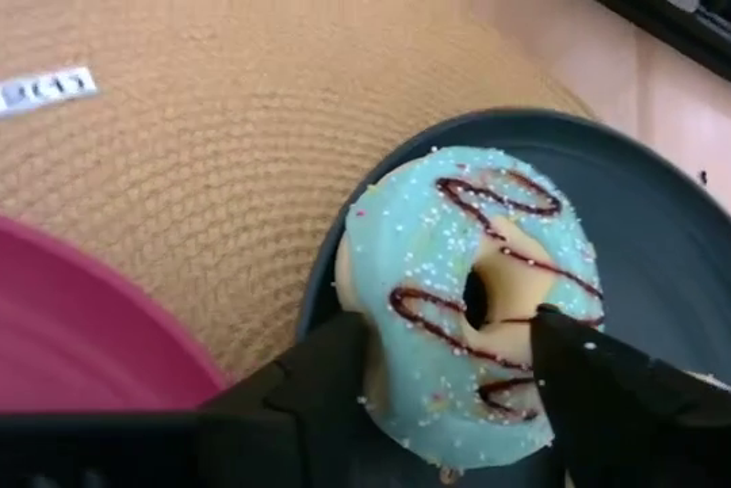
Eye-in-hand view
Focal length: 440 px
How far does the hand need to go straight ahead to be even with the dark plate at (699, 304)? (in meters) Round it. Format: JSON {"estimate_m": 0.06}
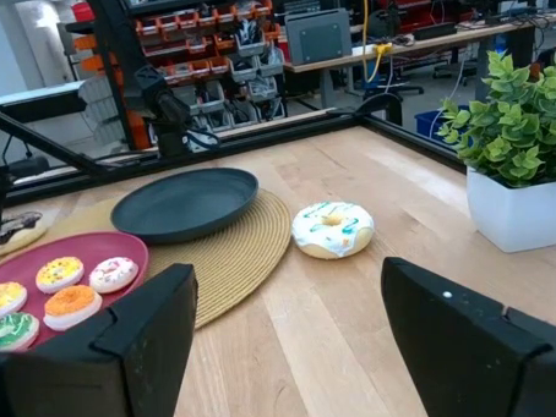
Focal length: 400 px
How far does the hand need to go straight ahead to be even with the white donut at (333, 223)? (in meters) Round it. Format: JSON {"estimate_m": 0.27}
